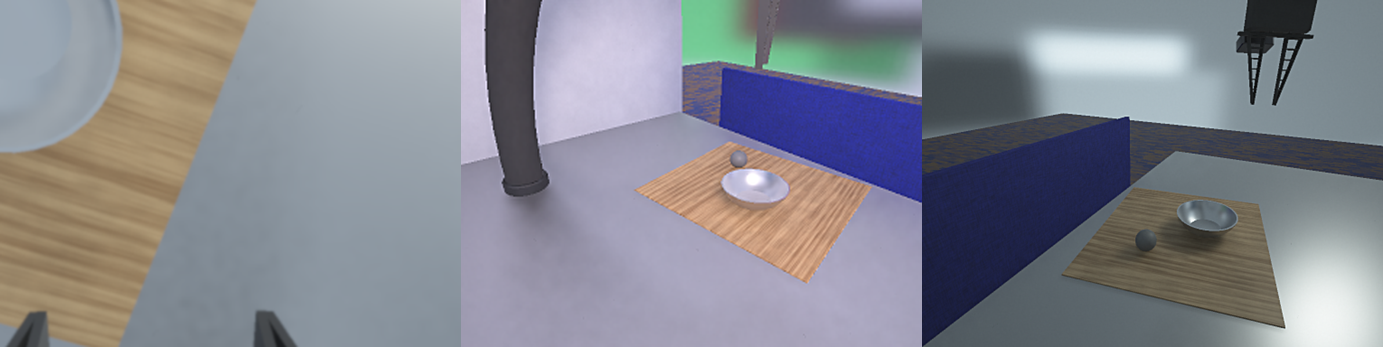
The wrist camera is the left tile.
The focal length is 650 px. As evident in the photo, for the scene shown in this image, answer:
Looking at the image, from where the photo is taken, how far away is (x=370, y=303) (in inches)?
18.79

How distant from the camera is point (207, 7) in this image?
373 millimetres

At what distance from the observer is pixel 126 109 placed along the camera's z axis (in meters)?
0.394

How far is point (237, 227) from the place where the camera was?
44.0 cm

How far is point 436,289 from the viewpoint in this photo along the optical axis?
47.7 cm

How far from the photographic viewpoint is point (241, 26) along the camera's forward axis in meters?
0.380

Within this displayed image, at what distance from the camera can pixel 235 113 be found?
1.330 ft

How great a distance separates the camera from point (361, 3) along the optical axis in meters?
0.384
